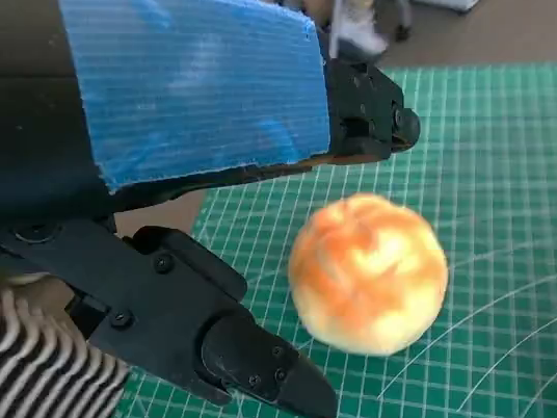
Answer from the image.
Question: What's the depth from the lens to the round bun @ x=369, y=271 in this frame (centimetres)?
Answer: The depth is 17.3 cm.

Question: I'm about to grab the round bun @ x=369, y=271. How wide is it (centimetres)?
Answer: Around 7.3 cm across.

